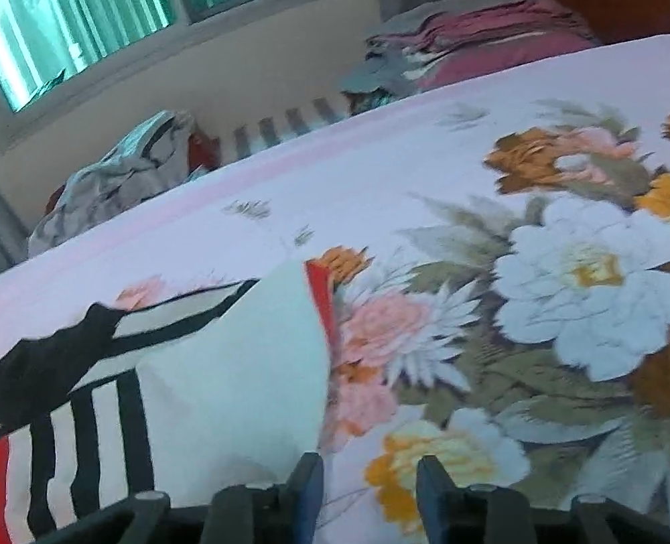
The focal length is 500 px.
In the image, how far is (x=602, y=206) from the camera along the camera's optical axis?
297 millimetres

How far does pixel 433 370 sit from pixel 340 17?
5.931 feet

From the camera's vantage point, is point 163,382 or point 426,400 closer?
point 426,400

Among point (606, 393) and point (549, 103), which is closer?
point (606, 393)

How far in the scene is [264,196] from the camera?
1.517 feet

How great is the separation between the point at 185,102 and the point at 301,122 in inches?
19.28

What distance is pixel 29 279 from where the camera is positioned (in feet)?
1.73

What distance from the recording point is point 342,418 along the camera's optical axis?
0.23 meters

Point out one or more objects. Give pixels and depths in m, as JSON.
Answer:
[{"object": "sweater", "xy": [220, 389], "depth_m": 0.256}]

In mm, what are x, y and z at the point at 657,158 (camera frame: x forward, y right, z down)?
(323, 246, -98)

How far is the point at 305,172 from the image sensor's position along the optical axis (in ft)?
1.56

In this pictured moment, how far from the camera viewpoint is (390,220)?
1.187 ft

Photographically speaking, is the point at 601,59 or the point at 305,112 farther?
the point at 305,112

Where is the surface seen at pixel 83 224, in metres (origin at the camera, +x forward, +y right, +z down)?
(1.265, -0.699, -0.154)

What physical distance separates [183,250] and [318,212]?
126 millimetres

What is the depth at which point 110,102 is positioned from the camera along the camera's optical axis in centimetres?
169.7

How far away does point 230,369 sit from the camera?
0.872 feet

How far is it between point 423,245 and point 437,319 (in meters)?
0.07
